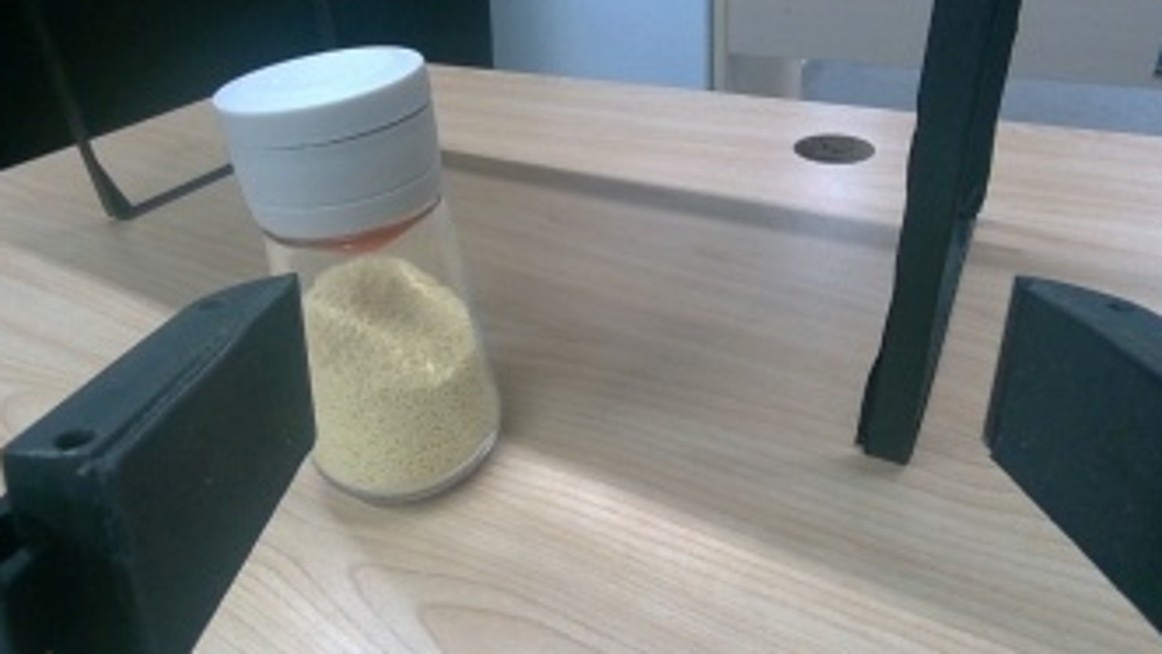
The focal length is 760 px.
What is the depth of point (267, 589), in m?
0.275
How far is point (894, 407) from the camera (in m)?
0.296
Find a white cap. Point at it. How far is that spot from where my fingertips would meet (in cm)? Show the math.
Where the fingertips would meet: pixel (640, 300), depth ≈ 11.2 cm
White cap: pixel (327, 113), depth ≈ 23.3 cm
Forward = object depth − fingertip depth = 23.3 − 11.2 = 12.1 cm
Right of the fingertips ≈ -8.6 cm
Down from the fingertips ≈ -5.0 cm
Distance = √(forward² + right² + down²) = √(12.1² + (-8.6)² + (-5.0)²) = 15.7 cm
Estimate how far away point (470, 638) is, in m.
0.254
